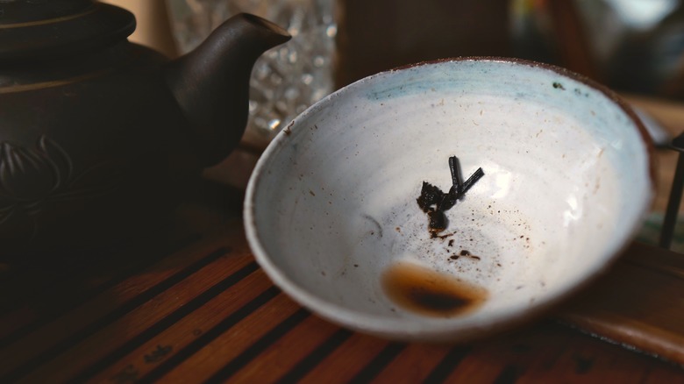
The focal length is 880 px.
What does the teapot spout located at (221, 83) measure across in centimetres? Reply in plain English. Somewhere near 2.1 cm.
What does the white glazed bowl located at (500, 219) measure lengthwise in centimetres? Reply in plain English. 9.5 cm.
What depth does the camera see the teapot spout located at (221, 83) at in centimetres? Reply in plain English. 22.3 cm or so.
